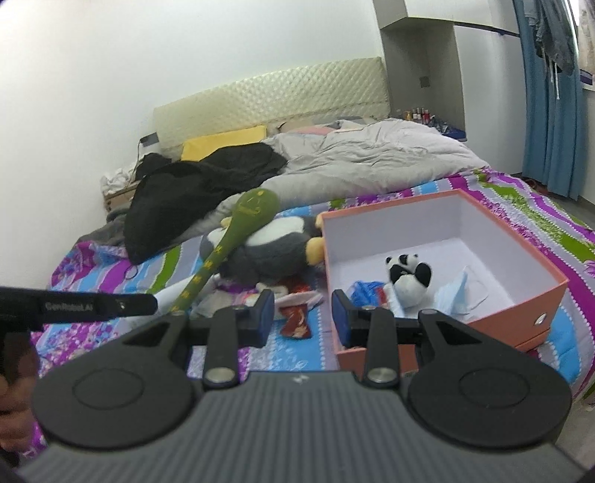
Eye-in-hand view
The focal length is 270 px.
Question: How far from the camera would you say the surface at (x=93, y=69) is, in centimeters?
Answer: 150 centimeters

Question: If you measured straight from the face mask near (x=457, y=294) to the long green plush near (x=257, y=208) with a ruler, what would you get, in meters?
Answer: 0.42 meters

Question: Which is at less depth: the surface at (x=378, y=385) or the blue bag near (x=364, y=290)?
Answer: the surface at (x=378, y=385)

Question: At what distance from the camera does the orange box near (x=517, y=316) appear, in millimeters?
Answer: 232 millimeters

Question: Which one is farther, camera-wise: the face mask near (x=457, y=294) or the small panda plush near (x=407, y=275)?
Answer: the small panda plush

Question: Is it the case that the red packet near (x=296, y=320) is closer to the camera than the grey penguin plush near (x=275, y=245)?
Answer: yes

